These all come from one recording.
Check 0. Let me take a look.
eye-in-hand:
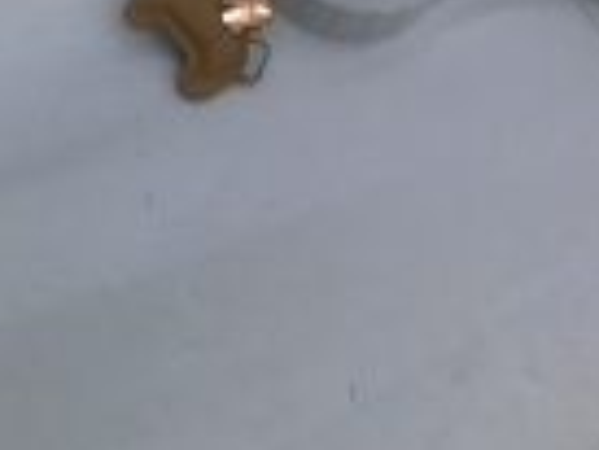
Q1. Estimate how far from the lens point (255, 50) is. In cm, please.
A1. 26.4

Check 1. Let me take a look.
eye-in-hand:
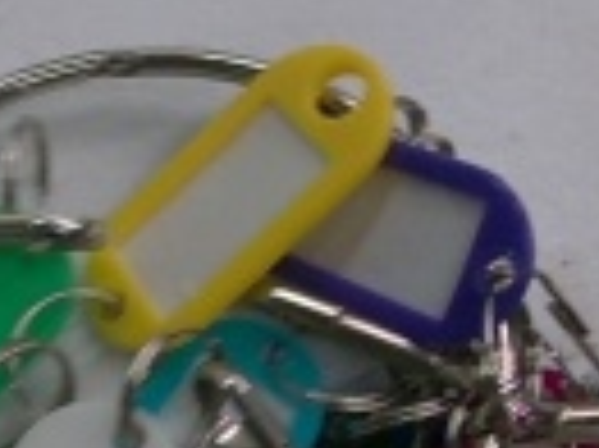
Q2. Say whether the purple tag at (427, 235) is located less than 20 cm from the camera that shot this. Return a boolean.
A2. true

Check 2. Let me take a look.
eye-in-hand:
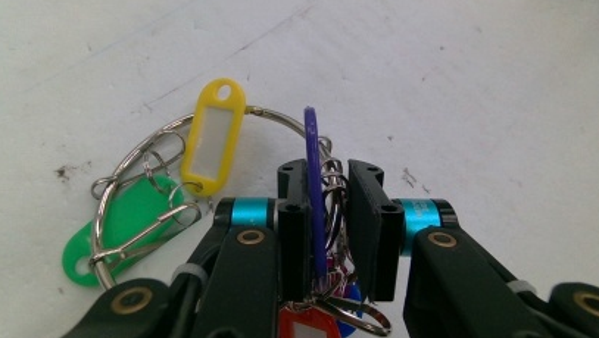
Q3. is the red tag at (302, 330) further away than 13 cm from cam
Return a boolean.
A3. false

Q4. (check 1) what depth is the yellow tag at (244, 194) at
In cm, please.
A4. 12.4

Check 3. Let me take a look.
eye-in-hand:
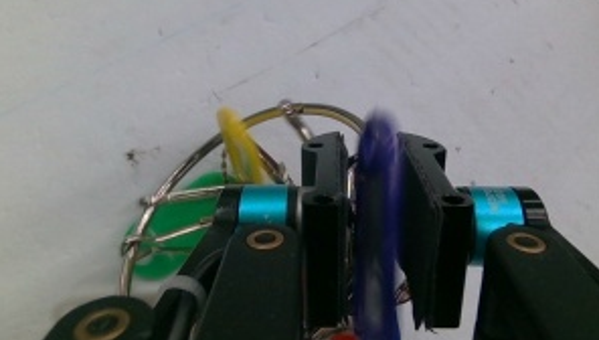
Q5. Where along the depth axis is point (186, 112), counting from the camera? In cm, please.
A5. 18.0

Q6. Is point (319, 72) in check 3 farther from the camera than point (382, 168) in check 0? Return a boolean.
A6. false

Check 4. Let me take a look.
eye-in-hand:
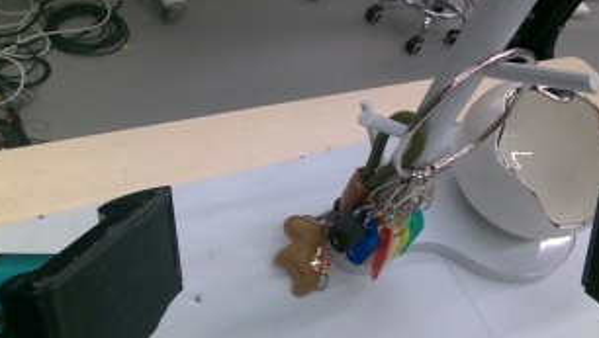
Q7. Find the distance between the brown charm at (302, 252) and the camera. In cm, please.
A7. 30.9

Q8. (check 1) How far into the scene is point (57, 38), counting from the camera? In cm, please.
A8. 14.2

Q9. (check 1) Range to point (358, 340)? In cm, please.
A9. 11.9

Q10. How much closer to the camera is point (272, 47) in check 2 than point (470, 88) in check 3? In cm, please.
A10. 5.7

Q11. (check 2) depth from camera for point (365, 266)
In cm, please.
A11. 8.4

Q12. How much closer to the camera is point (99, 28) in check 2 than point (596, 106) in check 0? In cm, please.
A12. 15.0

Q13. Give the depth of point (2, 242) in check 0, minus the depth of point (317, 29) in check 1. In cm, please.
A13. 7.6

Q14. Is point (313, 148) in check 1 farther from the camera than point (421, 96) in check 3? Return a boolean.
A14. false

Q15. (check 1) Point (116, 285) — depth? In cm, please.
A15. 12.4

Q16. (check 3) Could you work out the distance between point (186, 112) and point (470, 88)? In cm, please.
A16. 13.8

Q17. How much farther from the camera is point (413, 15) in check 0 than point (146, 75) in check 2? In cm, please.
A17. 13.8

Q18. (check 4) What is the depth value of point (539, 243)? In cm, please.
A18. 35.3

